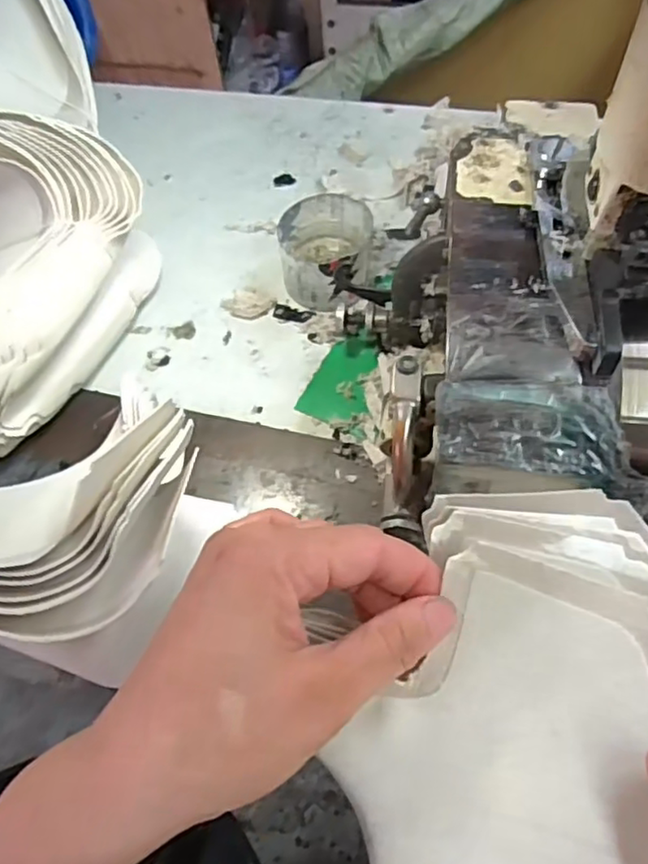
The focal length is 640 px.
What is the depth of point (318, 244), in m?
0.456
